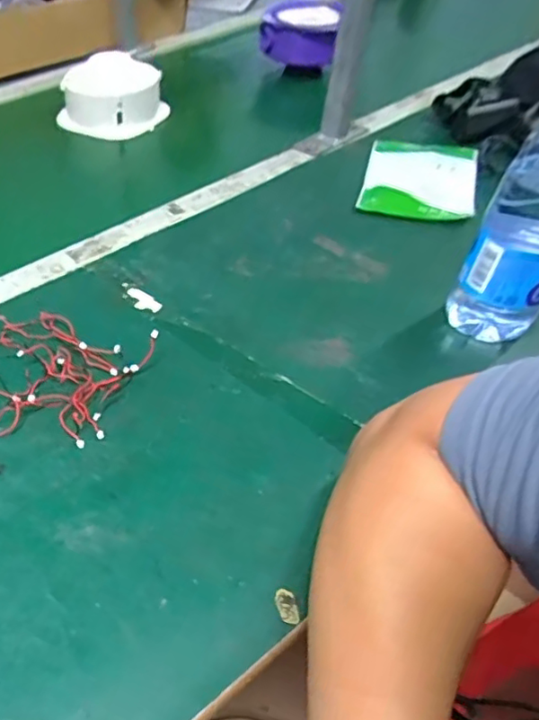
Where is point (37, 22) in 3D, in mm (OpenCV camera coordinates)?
(-402, -525, 1017)

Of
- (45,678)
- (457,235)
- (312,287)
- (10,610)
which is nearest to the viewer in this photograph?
(45,678)

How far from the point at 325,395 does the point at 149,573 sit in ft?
0.703

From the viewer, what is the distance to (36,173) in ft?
2.936

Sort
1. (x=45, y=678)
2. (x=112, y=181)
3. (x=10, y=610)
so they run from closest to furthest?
(x=45, y=678) < (x=10, y=610) < (x=112, y=181)

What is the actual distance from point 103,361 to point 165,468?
0.124 metres

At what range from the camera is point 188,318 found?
1.753 feet

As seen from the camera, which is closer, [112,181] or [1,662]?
[1,662]

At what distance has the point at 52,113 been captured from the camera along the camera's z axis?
86.2 cm

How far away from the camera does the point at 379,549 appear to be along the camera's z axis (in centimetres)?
28.8

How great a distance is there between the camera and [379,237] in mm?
682

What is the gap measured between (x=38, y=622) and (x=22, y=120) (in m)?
0.783

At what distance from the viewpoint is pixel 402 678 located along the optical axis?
24.7 cm

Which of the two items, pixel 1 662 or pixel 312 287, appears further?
pixel 312 287

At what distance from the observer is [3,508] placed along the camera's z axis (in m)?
0.349

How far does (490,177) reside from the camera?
82.1 centimetres

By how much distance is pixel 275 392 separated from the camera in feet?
1.554

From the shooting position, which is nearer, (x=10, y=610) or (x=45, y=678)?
(x=45, y=678)

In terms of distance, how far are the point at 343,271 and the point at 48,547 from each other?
411 mm

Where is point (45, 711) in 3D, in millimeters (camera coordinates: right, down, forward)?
(-119, 190, 252)

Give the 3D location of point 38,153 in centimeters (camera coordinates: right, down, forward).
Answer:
(-35.8, -28.9, 87.9)

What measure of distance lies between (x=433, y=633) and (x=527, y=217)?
36.7 centimetres

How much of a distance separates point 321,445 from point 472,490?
15.2 cm
